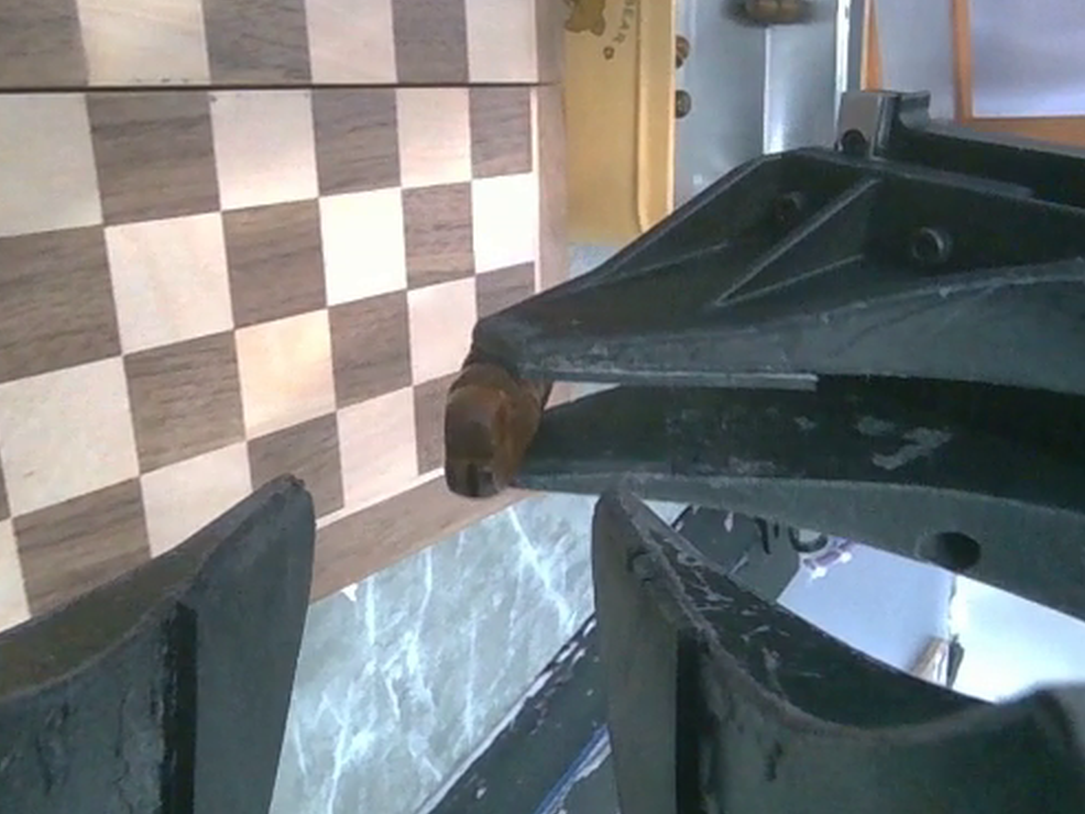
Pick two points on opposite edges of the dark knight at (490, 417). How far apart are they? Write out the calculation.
Physical size ≈ 2.2 cm
Edges: (465, 495), (506, 369)
Apparent size = √((506 − 465)² + (495 − 369)²) = 133 px
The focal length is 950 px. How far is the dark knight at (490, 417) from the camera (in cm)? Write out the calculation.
Distance = focal length × physical size / apparent size = 950 × 2.2 / 133 = 15.7 cm
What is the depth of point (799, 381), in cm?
15.8
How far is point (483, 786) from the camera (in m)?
0.40
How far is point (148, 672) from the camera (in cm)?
7.6
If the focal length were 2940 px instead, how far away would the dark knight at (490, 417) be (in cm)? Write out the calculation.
Distance = focal length × physical size / apparent size = 2940 × 2.2 / 133 = 48.6 cm
